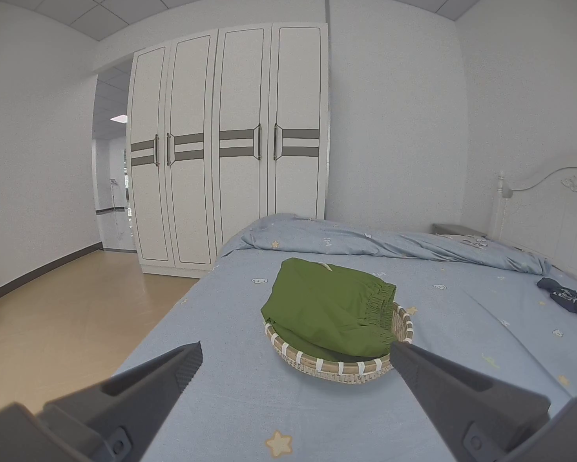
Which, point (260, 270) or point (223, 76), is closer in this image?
point (260, 270)

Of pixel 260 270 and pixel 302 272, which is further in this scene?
pixel 260 270

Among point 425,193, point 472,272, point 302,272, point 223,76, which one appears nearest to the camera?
point 302,272

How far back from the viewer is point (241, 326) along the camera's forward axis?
1.364 feet

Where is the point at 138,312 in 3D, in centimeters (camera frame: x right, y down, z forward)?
(-96.9, 51.1, 106.9)

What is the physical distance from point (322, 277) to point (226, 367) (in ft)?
0.911

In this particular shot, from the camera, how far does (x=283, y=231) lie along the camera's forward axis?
1.024 metres

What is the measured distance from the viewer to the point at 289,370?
303 mm

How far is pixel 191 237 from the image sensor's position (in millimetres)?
1491

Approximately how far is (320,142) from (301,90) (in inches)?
14.89

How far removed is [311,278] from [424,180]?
6.395 ft

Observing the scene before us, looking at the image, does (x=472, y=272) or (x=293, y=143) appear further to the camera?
(x=293, y=143)

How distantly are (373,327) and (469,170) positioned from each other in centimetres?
232.8

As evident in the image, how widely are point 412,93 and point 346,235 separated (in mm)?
1764

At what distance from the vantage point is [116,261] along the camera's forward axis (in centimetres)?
184.0

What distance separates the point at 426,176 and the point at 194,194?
2100 mm

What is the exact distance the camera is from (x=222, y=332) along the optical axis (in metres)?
0.394

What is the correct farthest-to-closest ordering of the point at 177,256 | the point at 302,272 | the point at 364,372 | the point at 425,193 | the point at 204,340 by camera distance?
1. the point at 425,193
2. the point at 177,256
3. the point at 302,272
4. the point at 204,340
5. the point at 364,372

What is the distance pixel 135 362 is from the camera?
0.279 meters

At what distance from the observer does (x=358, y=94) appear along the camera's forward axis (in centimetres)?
164.1

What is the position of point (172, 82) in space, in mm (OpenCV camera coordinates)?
(-864, -1129, 1217)

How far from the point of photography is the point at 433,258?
832 millimetres

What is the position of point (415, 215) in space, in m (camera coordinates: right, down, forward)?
(1.277, -0.174, 1.843)
